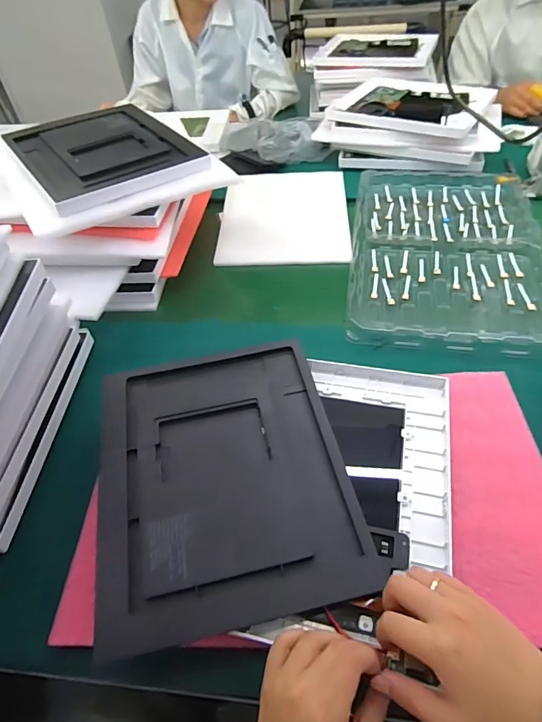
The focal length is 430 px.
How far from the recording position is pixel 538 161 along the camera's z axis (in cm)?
84.4

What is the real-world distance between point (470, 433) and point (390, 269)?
1.081ft

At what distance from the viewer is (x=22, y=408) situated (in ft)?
1.618

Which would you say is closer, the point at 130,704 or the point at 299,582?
the point at 299,582

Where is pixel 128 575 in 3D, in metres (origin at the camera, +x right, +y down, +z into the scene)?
(-0.126, 0.190, 0.378)

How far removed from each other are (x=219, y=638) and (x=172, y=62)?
4.811 feet

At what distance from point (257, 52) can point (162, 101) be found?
34.3 cm

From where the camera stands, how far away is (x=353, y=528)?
0.397 metres

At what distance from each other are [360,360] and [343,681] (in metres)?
0.387

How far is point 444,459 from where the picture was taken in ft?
1.464

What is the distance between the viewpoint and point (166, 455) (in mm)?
458

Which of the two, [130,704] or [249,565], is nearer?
[249,565]

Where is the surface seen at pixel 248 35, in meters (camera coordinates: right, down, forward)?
(-0.065, -0.928, 1.216)

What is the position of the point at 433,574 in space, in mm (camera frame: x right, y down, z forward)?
(131, 173, 344)

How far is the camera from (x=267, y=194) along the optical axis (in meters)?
0.916

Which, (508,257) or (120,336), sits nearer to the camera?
(120,336)

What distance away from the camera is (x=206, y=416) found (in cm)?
48.9

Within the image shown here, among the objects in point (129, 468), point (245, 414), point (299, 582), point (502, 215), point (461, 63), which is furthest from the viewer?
point (461, 63)

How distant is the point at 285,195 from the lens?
931mm

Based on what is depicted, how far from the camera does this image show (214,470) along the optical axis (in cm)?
44.5

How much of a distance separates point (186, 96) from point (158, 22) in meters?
0.188

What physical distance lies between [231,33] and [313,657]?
1.462 metres

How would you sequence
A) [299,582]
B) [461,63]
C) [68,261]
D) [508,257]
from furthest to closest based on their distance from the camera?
[461,63] → [508,257] → [68,261] → [299,582]
